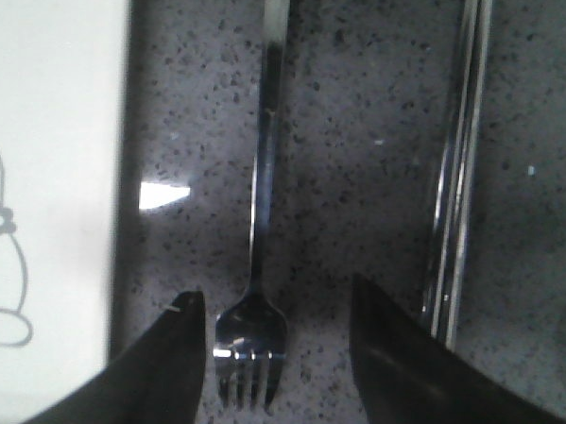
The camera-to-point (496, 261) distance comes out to 0.165 m.
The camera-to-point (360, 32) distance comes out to 0.147 m.
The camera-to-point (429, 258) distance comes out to 0.162 m.
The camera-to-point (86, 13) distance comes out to 0.141 m.
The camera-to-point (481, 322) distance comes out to 0.169 m.
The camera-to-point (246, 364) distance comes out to 0.162 m.
